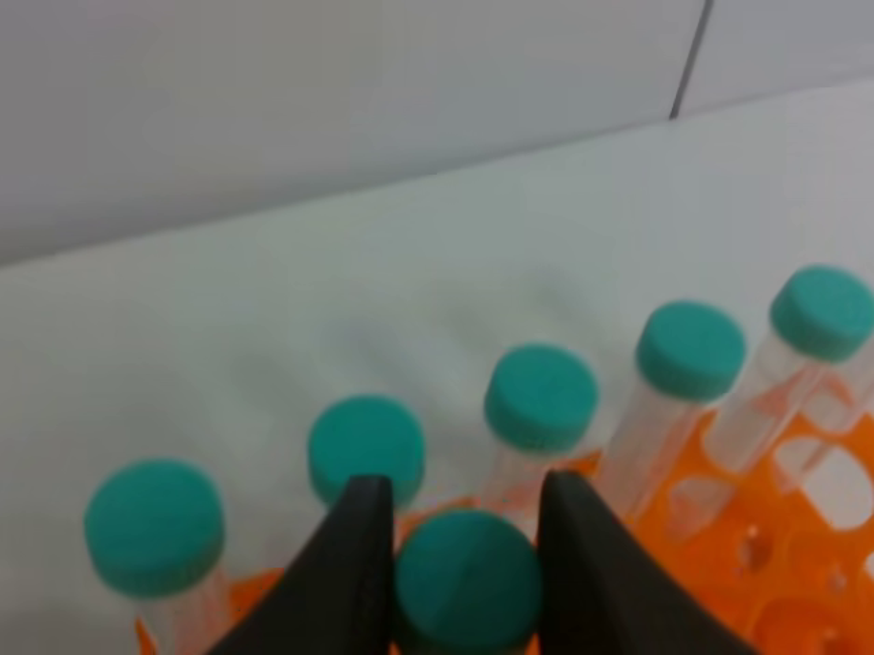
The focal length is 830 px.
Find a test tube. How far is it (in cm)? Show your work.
Pixel: (467, 581)
Endpoints: (393, 581), (541, 581)
Size in pixels = 541 - 393 = 148 px
True size ≈ 1.9 cm
Depth = focal length * true size / size in pixels = 830 * 1.9 / 148 = 10.7 cm
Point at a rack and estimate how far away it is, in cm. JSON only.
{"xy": [773, 545], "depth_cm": 21.5}
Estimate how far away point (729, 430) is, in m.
0.211
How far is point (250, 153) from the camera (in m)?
0.327
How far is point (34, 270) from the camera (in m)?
0.307
